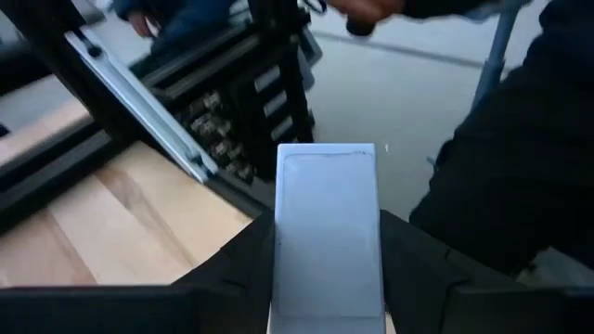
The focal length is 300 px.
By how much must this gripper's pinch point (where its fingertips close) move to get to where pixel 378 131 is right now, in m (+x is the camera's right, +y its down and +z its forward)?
(0.328, -0.184, 1.187)

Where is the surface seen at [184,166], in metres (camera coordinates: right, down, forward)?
(-0.090, -0.002, 0.235)

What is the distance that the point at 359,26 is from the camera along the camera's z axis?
267 millimetres

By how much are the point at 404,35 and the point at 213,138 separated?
1799 mm

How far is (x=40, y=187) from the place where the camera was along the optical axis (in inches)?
9.64

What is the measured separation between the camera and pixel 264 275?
0.267ft

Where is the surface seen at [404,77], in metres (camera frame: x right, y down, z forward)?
(0.531, -0.469, 1.523)

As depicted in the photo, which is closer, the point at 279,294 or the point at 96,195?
the point at 279,294

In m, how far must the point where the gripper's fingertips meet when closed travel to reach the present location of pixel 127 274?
0.154

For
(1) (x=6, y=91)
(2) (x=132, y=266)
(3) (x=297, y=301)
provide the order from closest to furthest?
(3) (x=297, y=301) → (2) (x=132, y=266) → (1) (x=6, y=91)

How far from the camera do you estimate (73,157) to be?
0.261m

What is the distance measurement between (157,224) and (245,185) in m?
0.069

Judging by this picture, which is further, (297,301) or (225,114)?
(225,114)

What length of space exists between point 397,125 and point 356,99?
26.8 cm

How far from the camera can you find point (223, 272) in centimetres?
6.3

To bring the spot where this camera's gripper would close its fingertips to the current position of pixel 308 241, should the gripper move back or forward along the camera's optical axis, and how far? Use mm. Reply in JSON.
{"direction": "back", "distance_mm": 21}

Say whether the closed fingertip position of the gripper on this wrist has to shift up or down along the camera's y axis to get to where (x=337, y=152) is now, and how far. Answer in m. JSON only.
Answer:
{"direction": "up", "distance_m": 0.025}

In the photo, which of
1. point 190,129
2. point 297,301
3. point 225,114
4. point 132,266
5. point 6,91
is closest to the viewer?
point 297,301

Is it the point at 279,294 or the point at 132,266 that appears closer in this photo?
the point at 279,294

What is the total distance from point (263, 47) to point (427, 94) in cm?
125.4

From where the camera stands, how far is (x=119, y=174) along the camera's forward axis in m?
0.259

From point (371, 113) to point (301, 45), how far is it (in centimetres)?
104.5

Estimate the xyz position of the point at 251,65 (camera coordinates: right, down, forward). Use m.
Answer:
(-0.055, -0.121, 0.347)

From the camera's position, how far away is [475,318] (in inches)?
2.12

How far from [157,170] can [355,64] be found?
1601 mm

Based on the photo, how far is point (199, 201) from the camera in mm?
222

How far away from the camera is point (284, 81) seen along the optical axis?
0.389 meters
